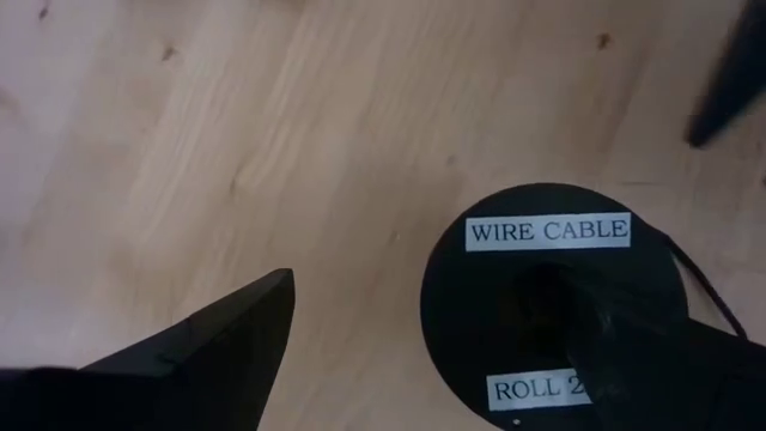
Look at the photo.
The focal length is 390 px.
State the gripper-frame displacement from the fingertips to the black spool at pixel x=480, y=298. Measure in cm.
right: 1.6, down: 0.1, back: 0.4
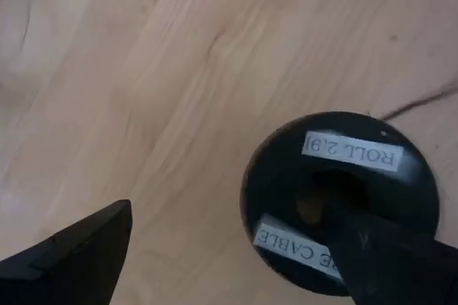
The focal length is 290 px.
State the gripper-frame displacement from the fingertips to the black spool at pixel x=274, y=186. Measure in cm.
right: 2.2, up: 0.3, forward: 1.9
